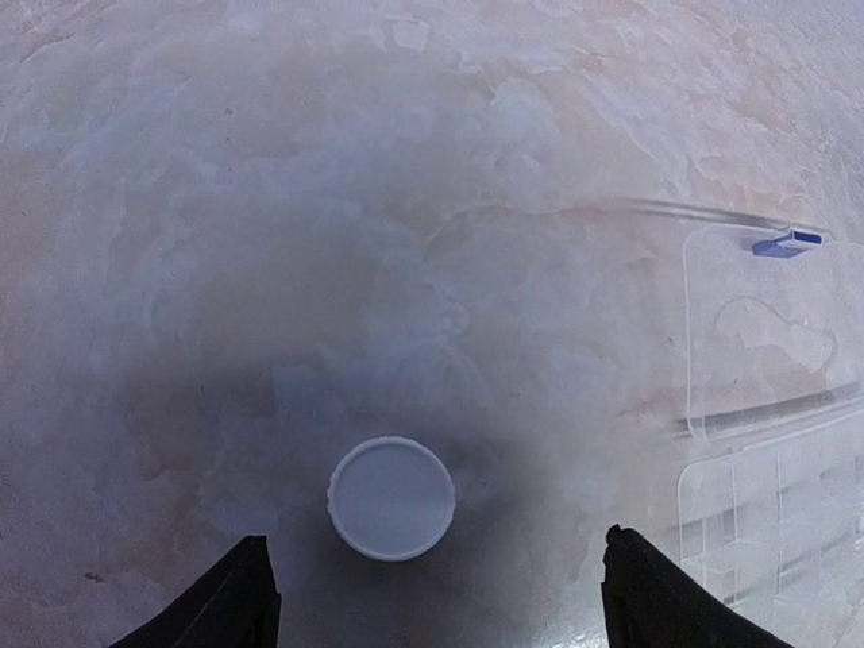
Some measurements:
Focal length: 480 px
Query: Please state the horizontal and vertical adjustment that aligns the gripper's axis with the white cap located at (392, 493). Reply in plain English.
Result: Go 1 centimetre left and 1 centimetre up.
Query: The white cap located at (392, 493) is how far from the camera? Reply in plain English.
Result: About 10 centimetres from the camera.
